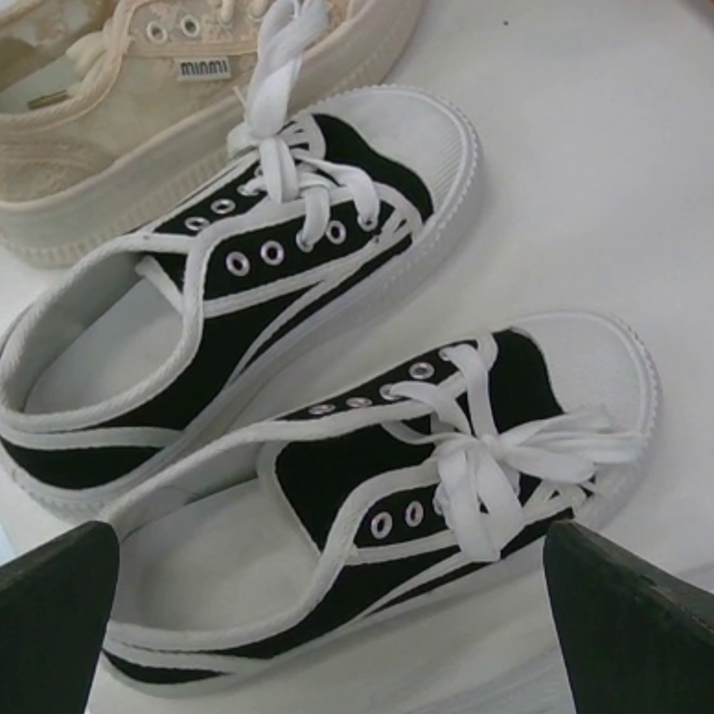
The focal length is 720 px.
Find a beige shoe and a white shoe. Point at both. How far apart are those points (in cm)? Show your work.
Beige shoe: pixel (91, 109), depth ≈ 28.3 cm
White shoe: pixel (332, 212), depth ≈ 27.1 cm
Difference in the image plane ≈ 10.6 cm
Depth difference = 28.3 - 27.1 = 1.2 cm
Distance = sqrt(difference in the image plane^2 + depth difference^2) = sqrt(10.6^2 + 1.2^2) = 10.7 cm
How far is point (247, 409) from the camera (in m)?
0.314
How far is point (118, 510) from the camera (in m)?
0.230
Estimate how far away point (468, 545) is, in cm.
22.3
